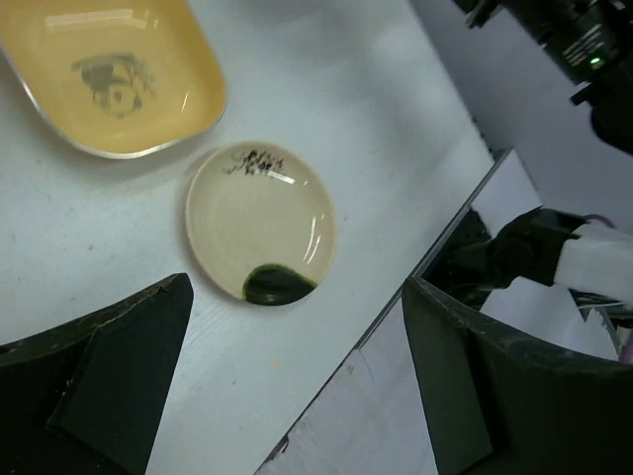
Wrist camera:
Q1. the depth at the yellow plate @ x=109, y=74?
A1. approx. 31 centimeters

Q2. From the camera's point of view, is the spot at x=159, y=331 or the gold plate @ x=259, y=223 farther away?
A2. the gold plate @ x=259, y=223

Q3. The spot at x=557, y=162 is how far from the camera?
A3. approx. 64 centimeters

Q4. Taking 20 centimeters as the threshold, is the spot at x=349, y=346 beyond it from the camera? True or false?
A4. true

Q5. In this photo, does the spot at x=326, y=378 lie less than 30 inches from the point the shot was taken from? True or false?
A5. true

